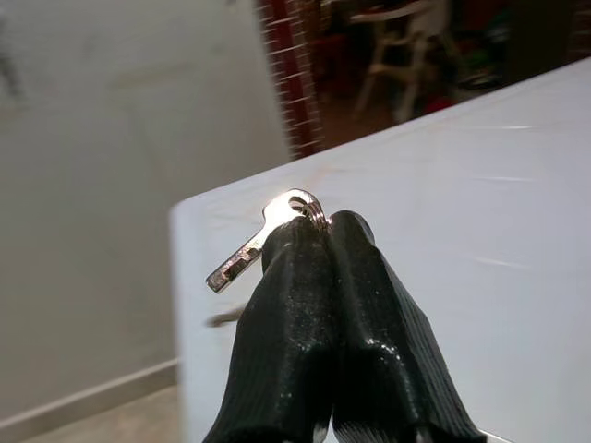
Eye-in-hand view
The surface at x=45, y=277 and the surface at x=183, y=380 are 781mm apart.
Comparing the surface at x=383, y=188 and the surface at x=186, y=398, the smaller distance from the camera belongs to the surface at x=186, y=398.
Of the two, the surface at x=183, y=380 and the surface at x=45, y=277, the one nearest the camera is the surface at x=183, y=380.
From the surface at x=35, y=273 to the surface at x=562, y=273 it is 950mm.
